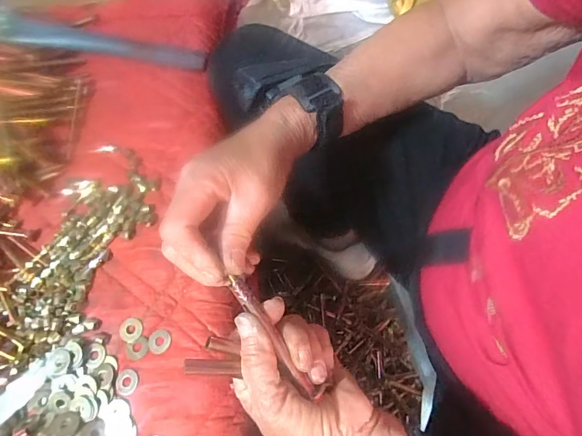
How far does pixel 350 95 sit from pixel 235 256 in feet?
0.505

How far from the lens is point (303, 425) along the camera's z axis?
24.6cm

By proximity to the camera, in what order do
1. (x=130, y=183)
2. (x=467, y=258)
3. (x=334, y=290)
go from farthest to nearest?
(x=334, y=290) → (x=130, y=183) → (x=467, y=258)

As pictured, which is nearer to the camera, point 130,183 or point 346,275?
point 130,183

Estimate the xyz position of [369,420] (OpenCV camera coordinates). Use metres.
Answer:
(0.050, 0.130, 0.266)

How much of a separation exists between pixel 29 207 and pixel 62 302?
13.9 centimetres

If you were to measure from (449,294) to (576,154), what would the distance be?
15.8cm

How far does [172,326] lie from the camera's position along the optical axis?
0.380 metres

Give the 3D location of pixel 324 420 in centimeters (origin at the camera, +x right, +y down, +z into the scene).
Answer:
(2.0, 12.5, 25.3)

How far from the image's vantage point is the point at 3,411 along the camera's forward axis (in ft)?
1.158

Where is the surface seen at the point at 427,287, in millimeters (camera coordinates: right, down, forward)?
(122, 62, 374)

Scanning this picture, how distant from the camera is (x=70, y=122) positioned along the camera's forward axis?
48.8 centimetres

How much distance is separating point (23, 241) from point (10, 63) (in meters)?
0.228

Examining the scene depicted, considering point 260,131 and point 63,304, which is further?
point 63,304

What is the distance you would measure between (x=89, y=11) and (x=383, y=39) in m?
0.471

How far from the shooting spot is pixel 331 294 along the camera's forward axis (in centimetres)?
77.4

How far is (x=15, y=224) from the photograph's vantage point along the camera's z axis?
1.446 feet

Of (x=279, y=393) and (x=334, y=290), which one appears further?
(x=334, y=290)

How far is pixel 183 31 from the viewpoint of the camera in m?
0.530

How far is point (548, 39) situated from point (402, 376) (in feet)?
1.828

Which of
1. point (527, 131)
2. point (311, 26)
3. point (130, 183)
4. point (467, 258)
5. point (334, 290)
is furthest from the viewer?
point (311, 26)

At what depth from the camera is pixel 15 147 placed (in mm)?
456

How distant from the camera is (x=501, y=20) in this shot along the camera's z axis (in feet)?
0.976
